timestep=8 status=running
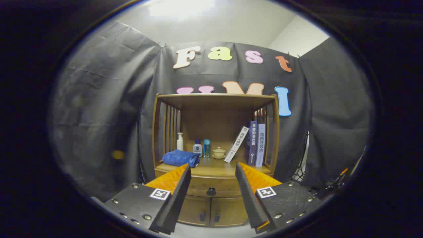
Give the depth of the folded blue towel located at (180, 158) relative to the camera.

48.1cm

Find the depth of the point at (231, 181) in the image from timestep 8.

37.5cm

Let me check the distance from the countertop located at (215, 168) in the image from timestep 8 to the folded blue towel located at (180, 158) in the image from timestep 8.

17.8cm

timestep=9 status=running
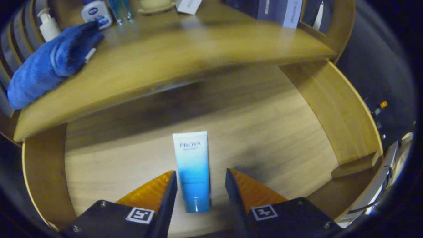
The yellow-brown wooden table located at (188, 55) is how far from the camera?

12.6cm

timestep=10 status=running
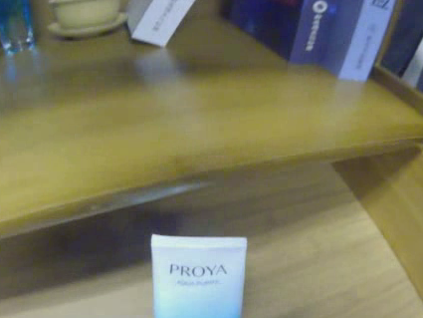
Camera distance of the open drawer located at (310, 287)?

22.4cm

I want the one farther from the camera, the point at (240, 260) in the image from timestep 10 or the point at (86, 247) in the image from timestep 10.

the point at (86, 247) in the image from timestep 10

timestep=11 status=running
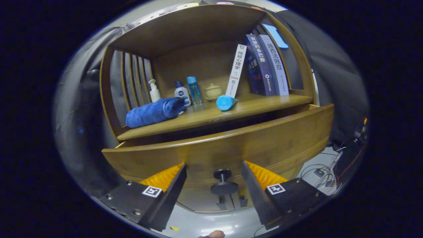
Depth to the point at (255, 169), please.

11.7cm

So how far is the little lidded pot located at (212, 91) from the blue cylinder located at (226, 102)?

22.3cm

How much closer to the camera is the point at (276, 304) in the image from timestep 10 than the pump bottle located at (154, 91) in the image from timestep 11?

18.9cm

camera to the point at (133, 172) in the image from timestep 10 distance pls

14.9cm

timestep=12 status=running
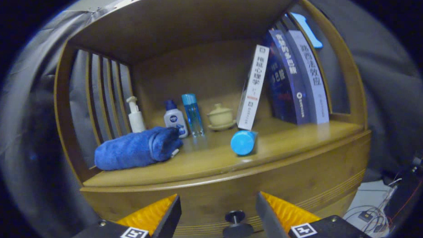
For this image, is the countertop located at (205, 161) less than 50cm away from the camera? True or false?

true

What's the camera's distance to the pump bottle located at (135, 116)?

41.3cm

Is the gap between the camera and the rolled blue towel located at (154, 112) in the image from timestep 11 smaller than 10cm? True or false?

false

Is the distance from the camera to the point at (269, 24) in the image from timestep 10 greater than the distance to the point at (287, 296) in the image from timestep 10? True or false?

true

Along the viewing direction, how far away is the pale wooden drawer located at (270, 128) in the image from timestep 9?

21.3cm

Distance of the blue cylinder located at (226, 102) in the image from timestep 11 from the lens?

20.4cm

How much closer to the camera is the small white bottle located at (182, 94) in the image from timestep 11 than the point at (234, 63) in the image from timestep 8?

40.5cm

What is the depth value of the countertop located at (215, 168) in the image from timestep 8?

48.5cm

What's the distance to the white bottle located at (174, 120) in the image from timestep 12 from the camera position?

44.1cm

